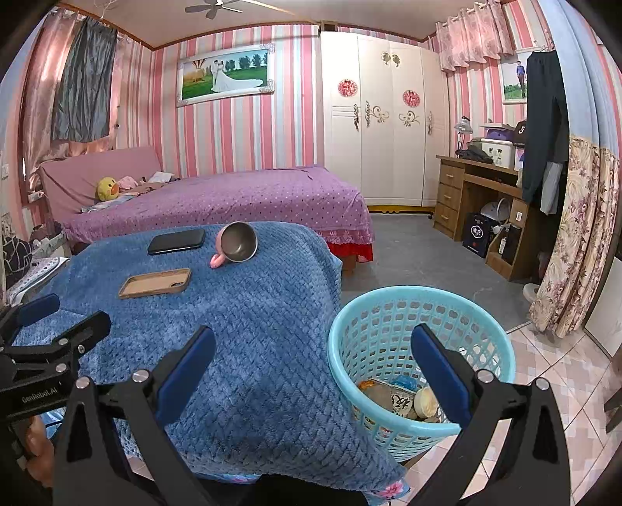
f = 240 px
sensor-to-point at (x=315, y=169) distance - 224cm.
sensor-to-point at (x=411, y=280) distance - 133cm.
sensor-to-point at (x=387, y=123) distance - 224cm.
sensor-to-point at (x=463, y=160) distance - 156cm.
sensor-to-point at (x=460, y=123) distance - 166cm.
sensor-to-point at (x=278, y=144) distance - 280cm.
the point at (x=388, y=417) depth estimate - 17cm.
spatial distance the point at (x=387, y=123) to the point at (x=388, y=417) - 272cm.
